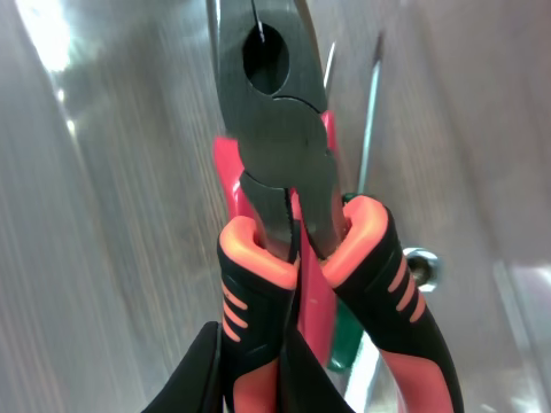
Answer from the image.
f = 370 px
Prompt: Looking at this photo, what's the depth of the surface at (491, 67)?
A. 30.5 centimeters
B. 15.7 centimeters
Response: B.

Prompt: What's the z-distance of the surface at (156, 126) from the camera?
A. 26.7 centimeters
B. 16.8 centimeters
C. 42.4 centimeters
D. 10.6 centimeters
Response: B.

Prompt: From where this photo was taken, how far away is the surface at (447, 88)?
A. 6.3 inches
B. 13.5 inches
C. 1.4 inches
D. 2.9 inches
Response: A.

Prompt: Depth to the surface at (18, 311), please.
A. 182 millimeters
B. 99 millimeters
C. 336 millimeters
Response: A.

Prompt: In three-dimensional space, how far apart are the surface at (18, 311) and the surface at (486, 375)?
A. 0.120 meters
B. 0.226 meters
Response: B.

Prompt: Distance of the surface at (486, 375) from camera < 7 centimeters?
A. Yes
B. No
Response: B.

